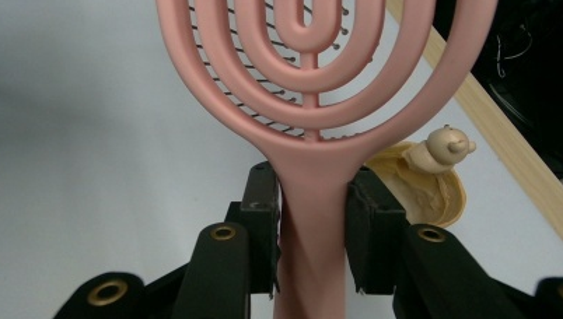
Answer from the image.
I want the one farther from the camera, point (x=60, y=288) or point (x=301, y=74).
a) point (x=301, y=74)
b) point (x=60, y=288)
b
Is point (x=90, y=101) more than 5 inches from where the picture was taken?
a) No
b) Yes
b
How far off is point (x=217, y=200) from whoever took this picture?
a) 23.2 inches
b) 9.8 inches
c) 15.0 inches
b
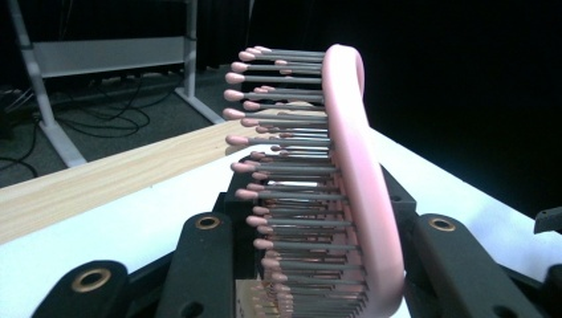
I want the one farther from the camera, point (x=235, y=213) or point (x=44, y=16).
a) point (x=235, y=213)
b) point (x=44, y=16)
b
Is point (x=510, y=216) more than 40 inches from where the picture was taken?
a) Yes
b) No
b
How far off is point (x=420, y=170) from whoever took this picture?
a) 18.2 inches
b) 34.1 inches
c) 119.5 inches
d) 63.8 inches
a
